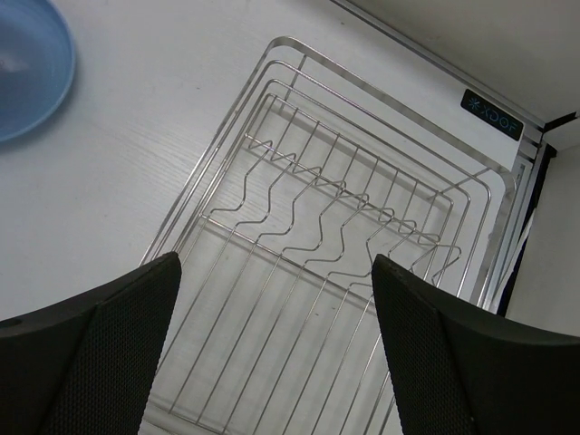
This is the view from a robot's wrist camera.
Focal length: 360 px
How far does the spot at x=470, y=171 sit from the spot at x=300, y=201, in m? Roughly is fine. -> The distance separating the spot at x=300, y=201 and the spot at x=470, y=171 is roughly 0.25 metres.
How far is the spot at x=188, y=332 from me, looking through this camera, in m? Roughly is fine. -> The distance between the lens and the spot at x=188, y=332 is 0.39 metres.
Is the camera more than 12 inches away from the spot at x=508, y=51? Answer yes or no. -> yes
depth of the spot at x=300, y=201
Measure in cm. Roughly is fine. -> In this image, the depth of the spot at x=300, y=201 is roughly 44 centimetres.
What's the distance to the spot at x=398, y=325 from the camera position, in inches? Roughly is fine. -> Measured from the camera, the spot at x=398, y=325 is 4 inches away.
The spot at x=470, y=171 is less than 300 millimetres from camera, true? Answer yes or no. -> no
